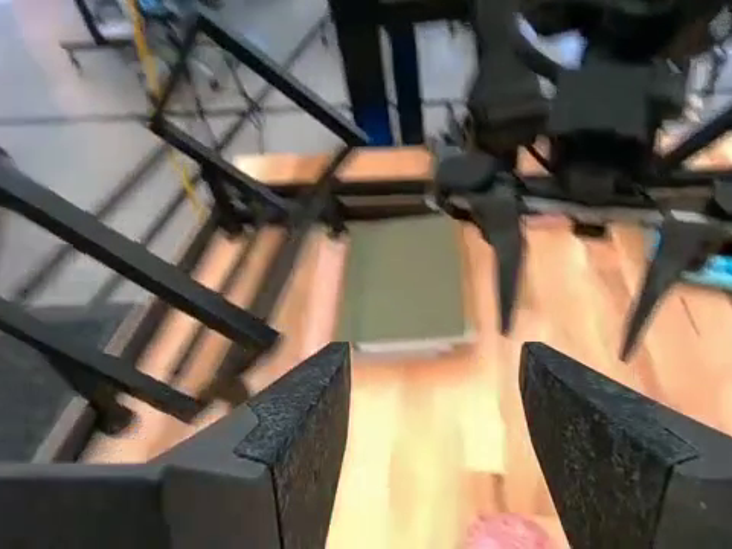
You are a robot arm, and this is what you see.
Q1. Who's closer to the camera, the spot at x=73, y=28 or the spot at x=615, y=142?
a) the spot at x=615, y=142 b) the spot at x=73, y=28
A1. a

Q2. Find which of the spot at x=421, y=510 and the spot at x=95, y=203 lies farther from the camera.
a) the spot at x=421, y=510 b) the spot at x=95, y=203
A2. b

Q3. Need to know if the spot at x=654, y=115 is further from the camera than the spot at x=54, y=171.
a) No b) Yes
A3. a

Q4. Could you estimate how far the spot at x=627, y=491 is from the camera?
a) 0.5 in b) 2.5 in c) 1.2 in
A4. b

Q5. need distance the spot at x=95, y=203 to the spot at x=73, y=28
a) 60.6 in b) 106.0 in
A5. b

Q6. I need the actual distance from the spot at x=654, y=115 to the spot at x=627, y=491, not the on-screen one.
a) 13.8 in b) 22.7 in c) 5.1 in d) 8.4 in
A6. d

